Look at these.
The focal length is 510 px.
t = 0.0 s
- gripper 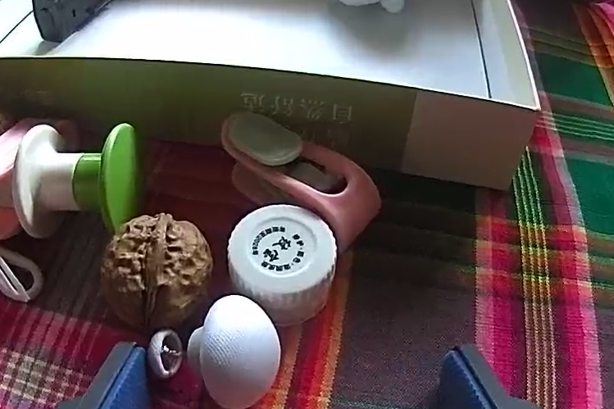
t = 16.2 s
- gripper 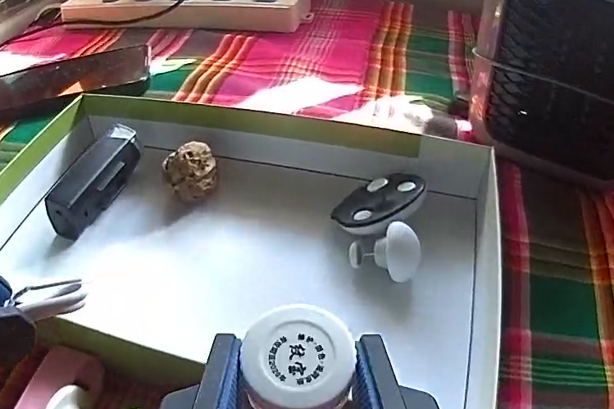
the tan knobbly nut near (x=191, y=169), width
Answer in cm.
The tan knobbly nut near (x=191, y=169) is approximately 2.7 cm in width.
